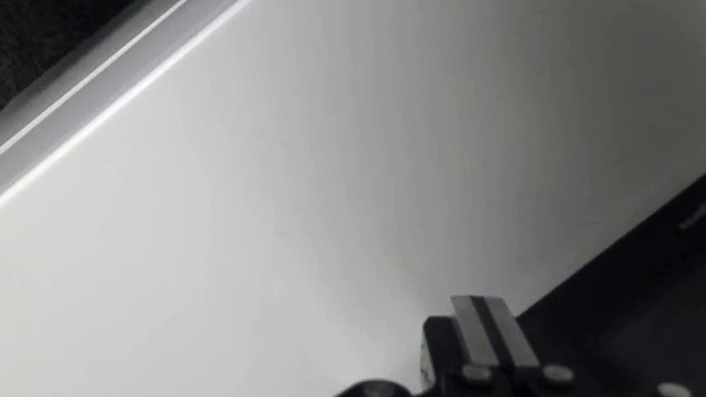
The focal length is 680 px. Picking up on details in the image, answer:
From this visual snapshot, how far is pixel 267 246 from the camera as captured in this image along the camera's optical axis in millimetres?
408

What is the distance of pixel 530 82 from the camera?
42.3 centimetres

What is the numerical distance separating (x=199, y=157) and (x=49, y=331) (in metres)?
0.134

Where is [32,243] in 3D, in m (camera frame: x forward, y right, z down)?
(0.367, -0.174, 0.025)

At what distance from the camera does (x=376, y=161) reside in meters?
0.410

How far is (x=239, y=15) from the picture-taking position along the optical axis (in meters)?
0.362

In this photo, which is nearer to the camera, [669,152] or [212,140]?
[212,140]

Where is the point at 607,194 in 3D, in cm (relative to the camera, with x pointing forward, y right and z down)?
(46.8, 17.3, -0.2)

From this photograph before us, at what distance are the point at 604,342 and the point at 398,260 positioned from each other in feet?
0.441

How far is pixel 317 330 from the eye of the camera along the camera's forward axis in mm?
437

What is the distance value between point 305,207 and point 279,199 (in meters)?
0.017

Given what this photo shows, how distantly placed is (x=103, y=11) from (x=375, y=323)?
0.921 m

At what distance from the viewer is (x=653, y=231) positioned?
456 millimetres

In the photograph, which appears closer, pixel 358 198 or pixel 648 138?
pixel 358 198

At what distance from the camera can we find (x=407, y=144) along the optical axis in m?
0.412

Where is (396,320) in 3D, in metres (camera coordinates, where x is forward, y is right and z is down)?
(0.452, 0.029, 0.082)

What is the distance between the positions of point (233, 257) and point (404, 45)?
157 millimetres

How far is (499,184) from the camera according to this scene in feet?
1.443

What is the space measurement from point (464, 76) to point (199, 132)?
15.6 cm

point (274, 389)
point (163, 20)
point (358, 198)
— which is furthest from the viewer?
point (163, 20)

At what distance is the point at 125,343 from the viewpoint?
0.401 m

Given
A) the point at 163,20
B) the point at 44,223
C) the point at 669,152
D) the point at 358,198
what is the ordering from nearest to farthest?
the point at 44,223 → the point at 358,198 → the point at 669,152 → the point at 163,20

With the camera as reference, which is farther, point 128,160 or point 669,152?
point 669,152
